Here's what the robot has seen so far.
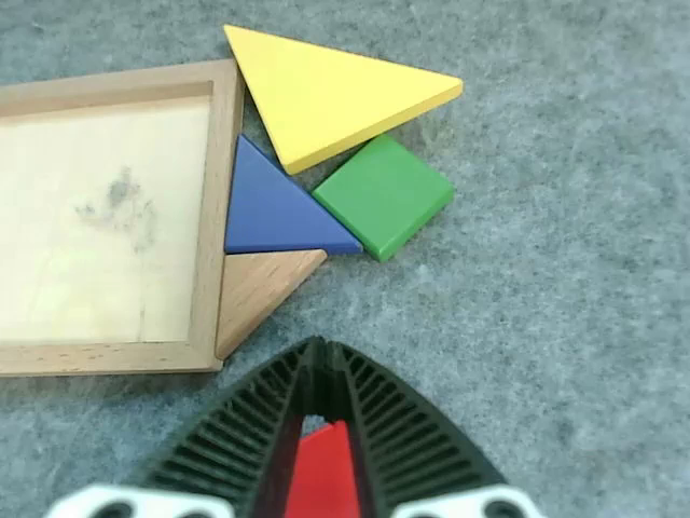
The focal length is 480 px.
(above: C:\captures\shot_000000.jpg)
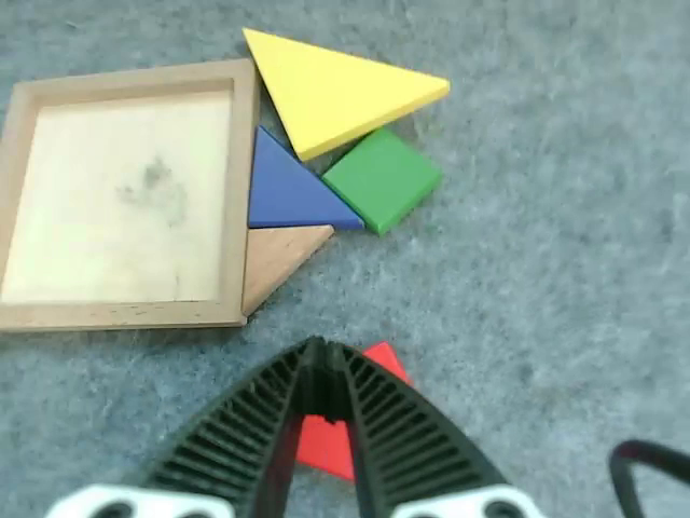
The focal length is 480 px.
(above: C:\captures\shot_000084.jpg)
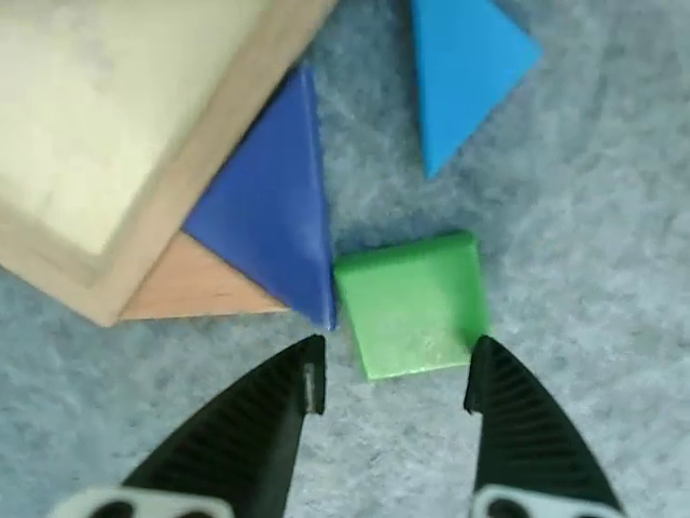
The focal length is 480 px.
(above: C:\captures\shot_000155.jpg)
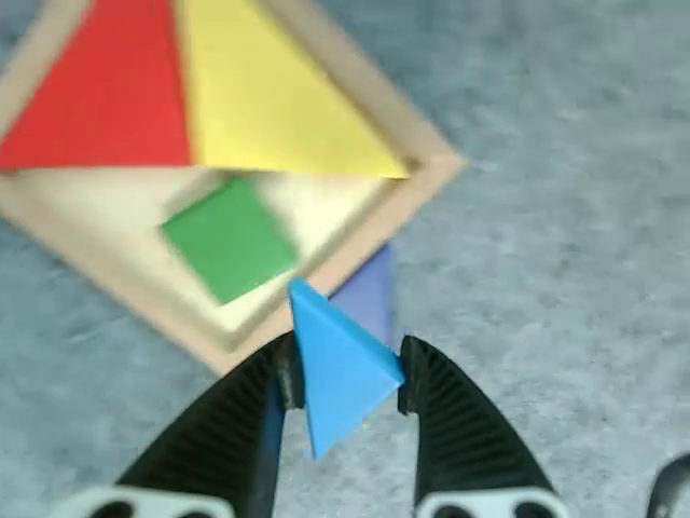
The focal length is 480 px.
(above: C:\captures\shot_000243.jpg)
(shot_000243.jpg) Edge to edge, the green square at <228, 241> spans 3.5cm.
